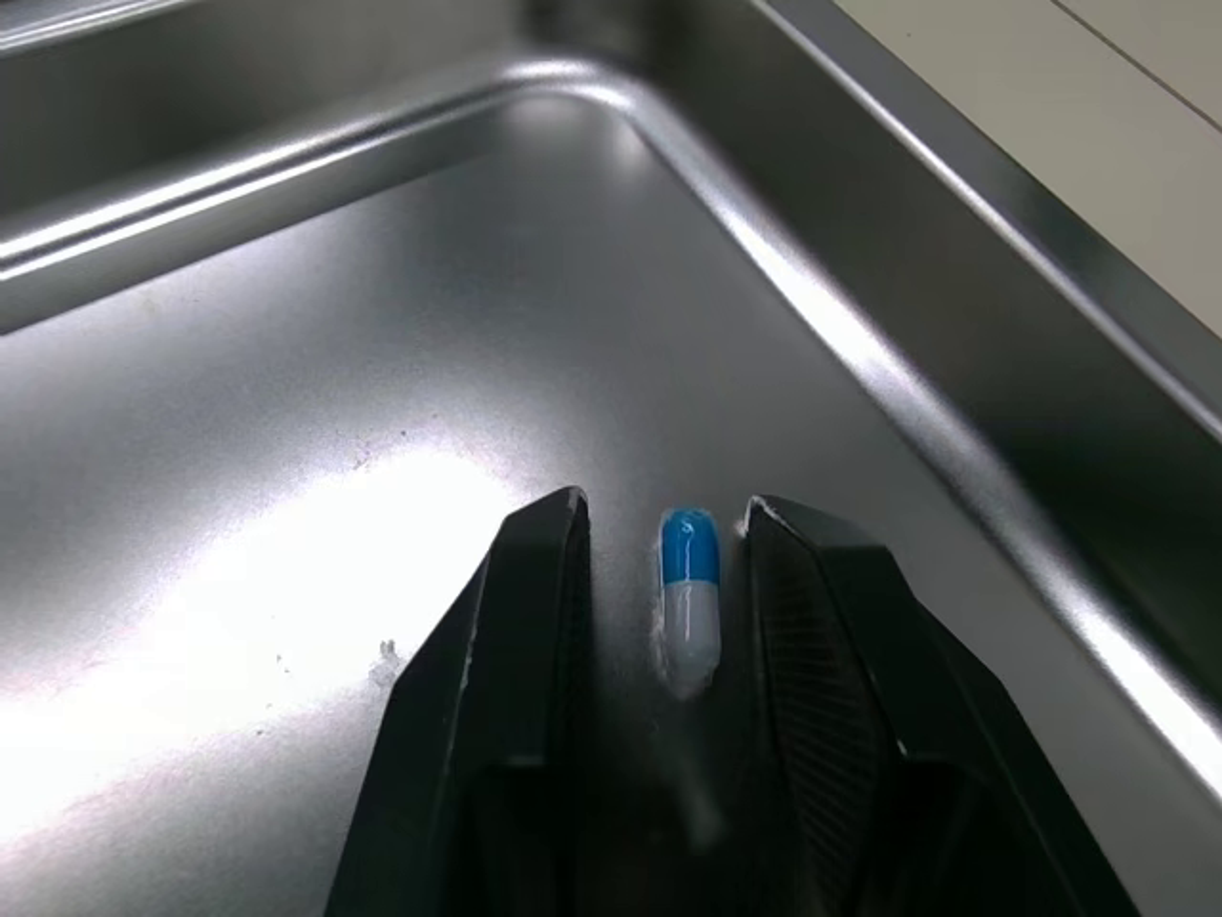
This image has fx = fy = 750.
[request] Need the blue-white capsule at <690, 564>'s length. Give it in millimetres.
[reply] close to 24 millimetres
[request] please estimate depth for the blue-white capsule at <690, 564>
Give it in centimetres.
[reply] Around 9.9 centimetres.
